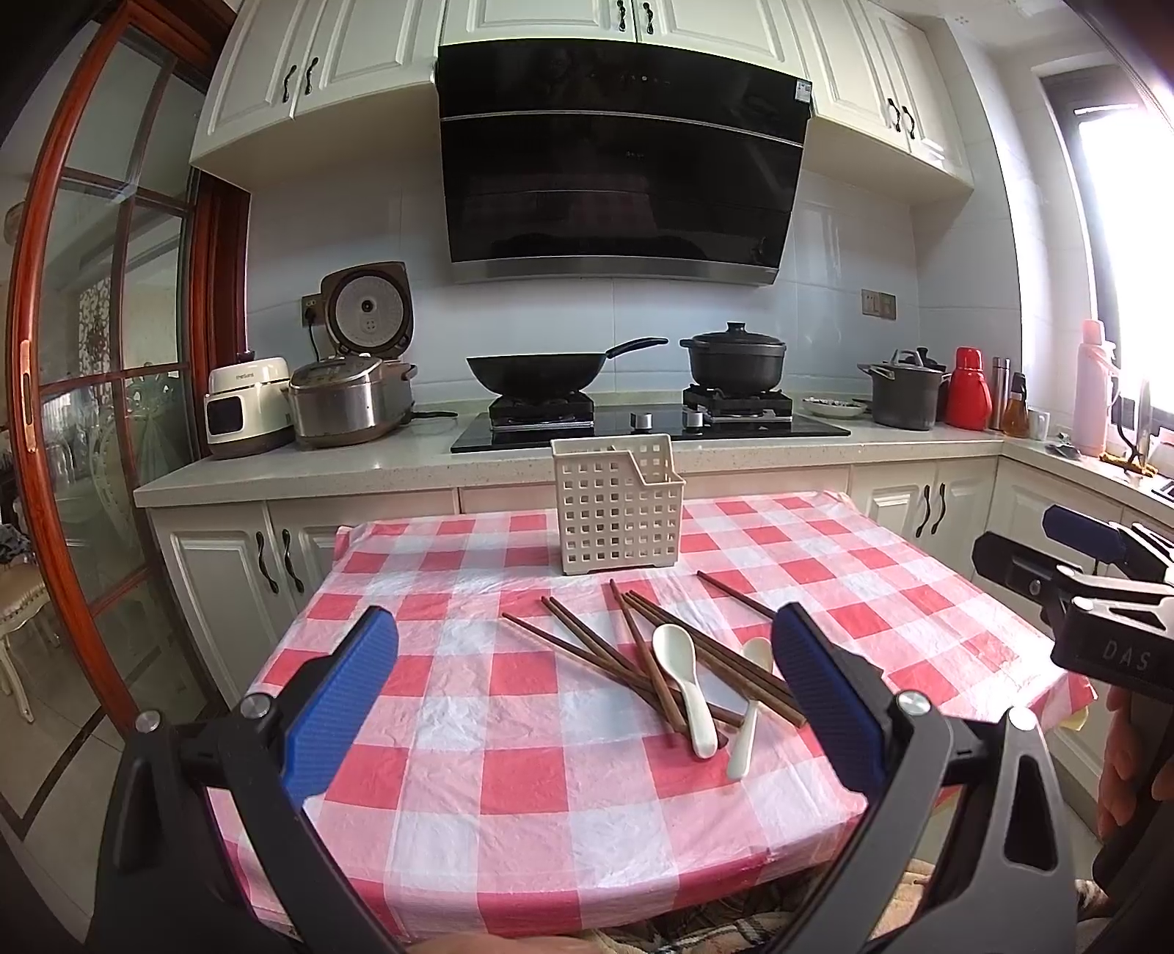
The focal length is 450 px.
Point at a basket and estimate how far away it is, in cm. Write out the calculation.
Location: (621, 488)
Endpoints: (557, 508), (682, 497)
Span in the image = √((682 - 557)² + (508 - 497)²) = 125 px
Actual span ≈ 14.2 cm
Distance = focal length · actual span / span in the image = 450 · 14.2 / 125 = 51.1 cm
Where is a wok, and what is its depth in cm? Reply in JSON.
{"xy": [536, 379], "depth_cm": 88.2}
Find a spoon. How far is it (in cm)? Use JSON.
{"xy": [674, 650], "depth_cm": 36.4}
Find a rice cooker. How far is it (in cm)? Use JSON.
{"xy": [246, 405], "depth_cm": 81.7}
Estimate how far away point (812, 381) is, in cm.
134.2
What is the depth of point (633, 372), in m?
1.28
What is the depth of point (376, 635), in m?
0.10
